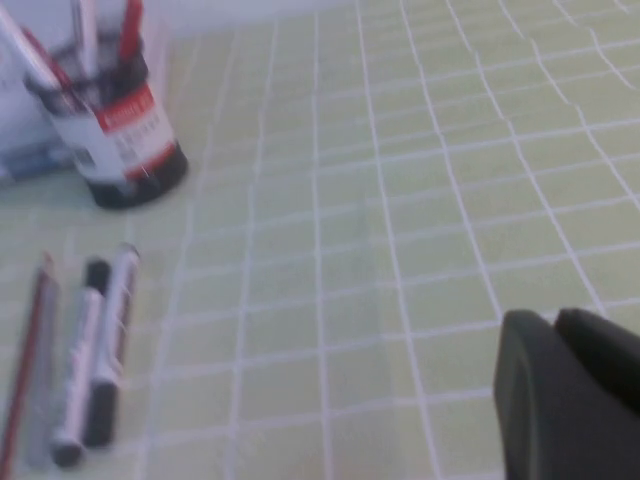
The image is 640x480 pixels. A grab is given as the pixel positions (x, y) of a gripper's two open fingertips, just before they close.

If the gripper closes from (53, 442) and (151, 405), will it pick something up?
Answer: No

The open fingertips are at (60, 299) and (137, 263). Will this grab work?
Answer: No

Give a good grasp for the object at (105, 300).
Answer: [[63, 345], [137, 329]]

